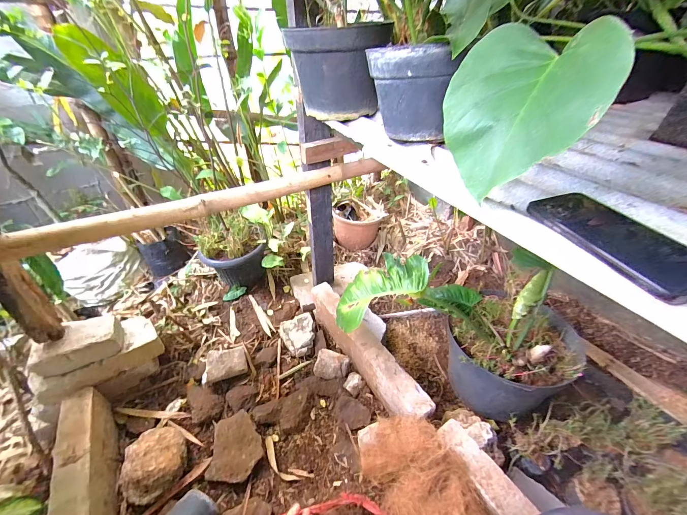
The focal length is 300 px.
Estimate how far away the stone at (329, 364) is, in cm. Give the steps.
Edges: (314, 364), (350, 364)
True size ≈ 12.3 cm
Size in pixels = 350 - 314 = 36 px
Depth = focal length * true size / size in pixels = 300 * 12.3 / 36 = 102.5 cm
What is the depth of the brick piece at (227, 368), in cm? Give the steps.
Edges: (202, 374), (248, 367)
True size ≈ 16.2 cm
Size in pixels = sqrt((248 - 202)^2 + (374 - 367)^2) = 47 px
Depth = focal length * true size / size in pixels = 300 * 16.2 / 47 = 103.4 cm
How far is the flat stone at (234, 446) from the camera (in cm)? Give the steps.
Edges: (239, 410), (239, 483)
True size ≈ 20.8 cm
Size in pixels = 483 - 410 = 73 px
Depth = focal length * true size / size in pixels = 300 * 20.8 / 73 = 85.5 cm
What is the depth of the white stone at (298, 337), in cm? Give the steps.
Edges: (298, 314), (298, 357)
True size ≈ 16.4 cm
Size in pixels = 357 - 314 = 43 px
Depth = focal length * true size / size in pixels = 300 * 16.4 / 43 = 114.4 cm
